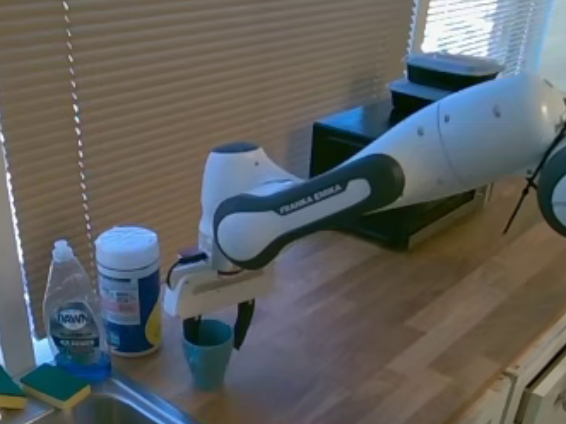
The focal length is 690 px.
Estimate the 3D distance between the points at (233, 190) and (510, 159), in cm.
36.0
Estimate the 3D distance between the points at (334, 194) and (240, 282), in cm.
30.5
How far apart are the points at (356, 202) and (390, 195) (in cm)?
3.9
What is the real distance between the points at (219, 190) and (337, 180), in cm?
21.5
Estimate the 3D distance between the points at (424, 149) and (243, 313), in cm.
44.0
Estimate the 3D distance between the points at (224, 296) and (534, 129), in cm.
49.9
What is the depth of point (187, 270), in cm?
101.5
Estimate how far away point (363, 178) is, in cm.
77.9
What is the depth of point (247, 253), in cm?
87.4
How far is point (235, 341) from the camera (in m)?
1.161
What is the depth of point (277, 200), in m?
0.837
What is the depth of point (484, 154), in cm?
73.3
